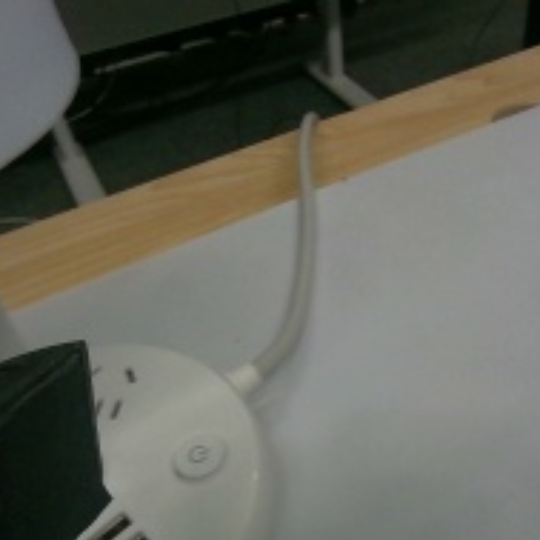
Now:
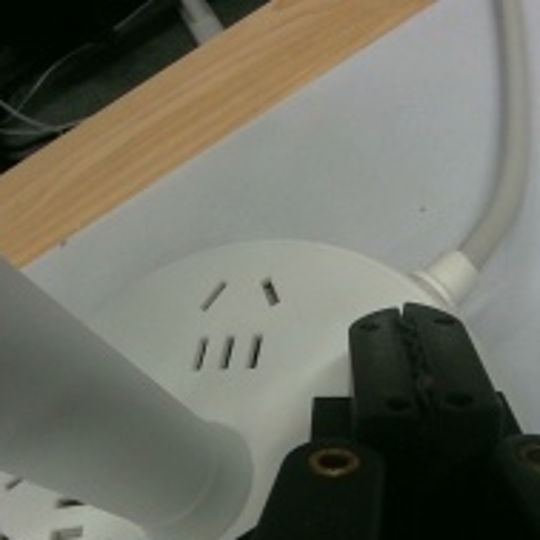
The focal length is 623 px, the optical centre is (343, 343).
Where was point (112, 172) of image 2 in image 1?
[2, 285]
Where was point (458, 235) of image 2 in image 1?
[253, 356]
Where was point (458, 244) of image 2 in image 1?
[252, 360]
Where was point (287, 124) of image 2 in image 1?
[152, 272]
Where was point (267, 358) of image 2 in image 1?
[123, 414]
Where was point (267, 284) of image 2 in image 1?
[128, 370]
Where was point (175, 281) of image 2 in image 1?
hidden
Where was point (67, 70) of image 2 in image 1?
out of view
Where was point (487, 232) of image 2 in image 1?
[272, 358]
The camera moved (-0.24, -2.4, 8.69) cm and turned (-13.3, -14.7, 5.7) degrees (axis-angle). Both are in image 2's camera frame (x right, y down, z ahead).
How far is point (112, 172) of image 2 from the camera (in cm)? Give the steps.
Same point in image 1: (2, 285)
Lens distortion: small
Without the rotation = (2, 285) rotated by (13.3, 14.7, -5.7) degrees = (168, 172)
Parallax in x = 168 - 112 = 56 px
Pixels from centre = 168 - 343 = -175 px
Depth = (focal length * move right - pixels from centre * move ahead) / parallax = (623 * (-0.24) - (-175) * 8.69) / 56 = (-149.52 - (-1520.75)) / 56 = 1371.23 / 56 = 24.5 cm
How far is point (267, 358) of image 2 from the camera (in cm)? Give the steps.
Same point in image 1: (123, 414)
Lens distortion: small
Without the rotation = (123, 414) rotated by (13.3, 14.7, -5.7) degrees = (292, 281)
Parallax in y = 281 - 358 = -77 px
Pixels from centre = 281 - 343 = -62 px
Depth = (focal length * move down - pixels from centre * move ahead) / parallax = (623 * (-2.4) - (-62) * 8.69) / (-77) = (-1495.2 - (-538.78)) / (-77) = -956.42 / (-77) = 12.4 cm
